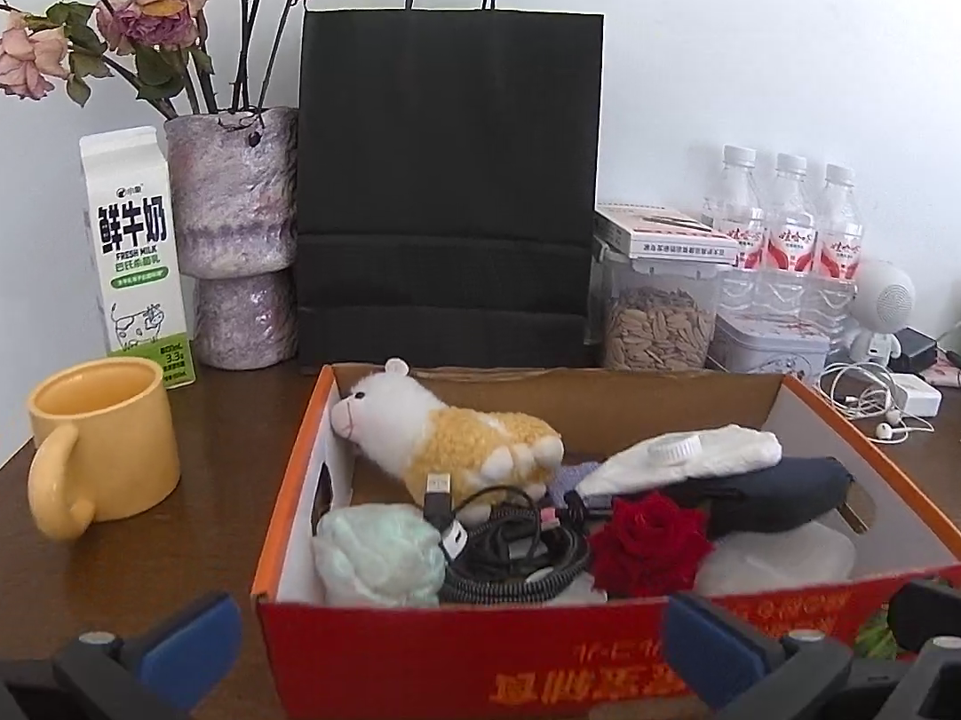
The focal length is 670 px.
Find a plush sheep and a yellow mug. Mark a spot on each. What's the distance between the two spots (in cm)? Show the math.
Plush sheep: at (446, 439), depth ≈ 35.1 cm
Yellow mug: at (104, 444), depth ≈ 35.5 cm
Difference across the image ≈ 20.3 cm
Depth difference = 35.5 - 35.1 = 0.4 cm
Distance = sqrt(difference across the image^2 + depth difference^2) = sqrt(20.3^2 + 0.4^2) = 20.3 cm
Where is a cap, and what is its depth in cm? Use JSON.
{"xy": [686, 453], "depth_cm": 33.3}
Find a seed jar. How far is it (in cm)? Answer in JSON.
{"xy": [660, 311], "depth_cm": 55.7}
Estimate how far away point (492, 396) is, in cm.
43.4
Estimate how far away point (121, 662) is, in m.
0.090
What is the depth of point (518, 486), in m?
0.383
